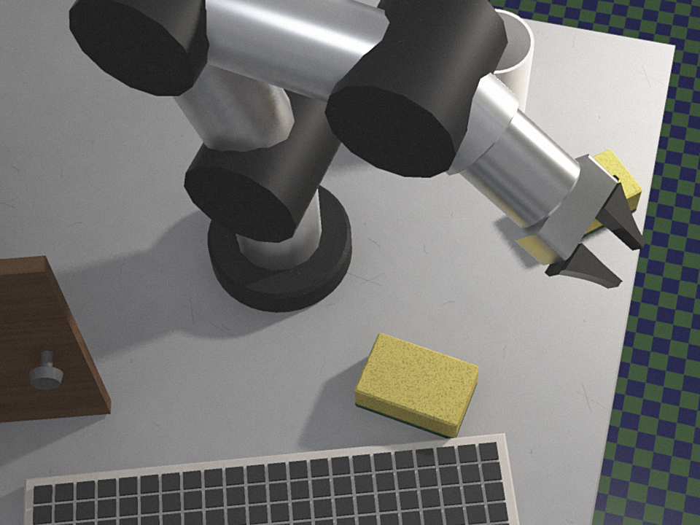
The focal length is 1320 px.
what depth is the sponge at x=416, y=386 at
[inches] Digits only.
47.0
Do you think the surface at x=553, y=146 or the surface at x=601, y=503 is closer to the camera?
surface at x=553, y=146
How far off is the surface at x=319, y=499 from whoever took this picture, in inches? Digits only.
45.9
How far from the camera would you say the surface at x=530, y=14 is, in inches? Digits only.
105.1
